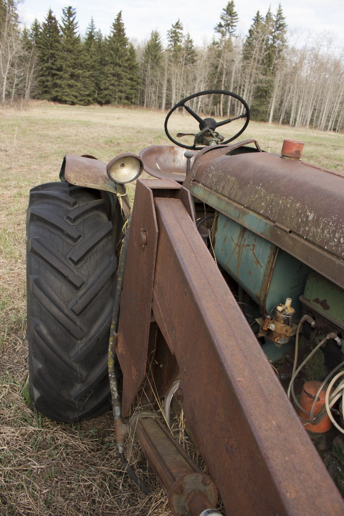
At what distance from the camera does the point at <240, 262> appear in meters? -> About 1.99 metres
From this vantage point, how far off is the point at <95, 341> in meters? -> About 1.96 metres
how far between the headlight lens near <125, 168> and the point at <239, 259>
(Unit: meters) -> About 0.60 metres
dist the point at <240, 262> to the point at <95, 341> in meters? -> About 0.64 metres
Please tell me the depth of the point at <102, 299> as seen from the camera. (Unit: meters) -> About 2.03 metres
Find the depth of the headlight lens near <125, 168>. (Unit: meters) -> About 2.10 metres
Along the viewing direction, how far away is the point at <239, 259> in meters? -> About 2.00 metres
